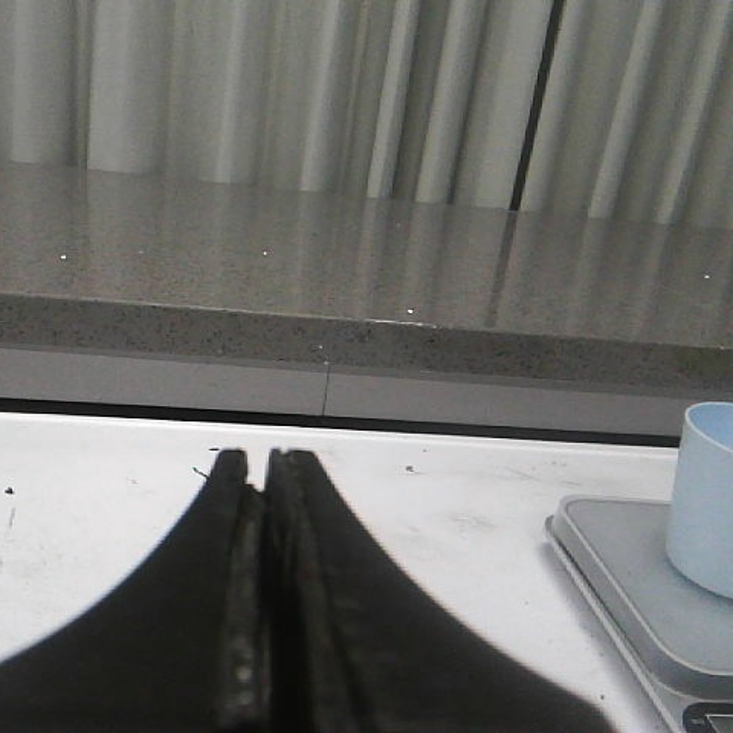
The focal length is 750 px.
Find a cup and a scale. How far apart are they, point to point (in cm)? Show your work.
Cup: pixel (716, 504), depth ≈ 37.5 cm
Scale: pixel (689, 642), depth ≈ 35.7 cm
Offset in the image plane ≈ 6.5 cm
Depth offset = 37.5 - 35.7 = 1.8 cm
Straight-line distance = sqrt(offset in the image plane^2 + depth offset^2) = sqrt(6.5^2 + 1.8^2) = 6.7 cm
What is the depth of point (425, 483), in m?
0.547
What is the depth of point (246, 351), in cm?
58.5
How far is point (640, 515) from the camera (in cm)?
45.8
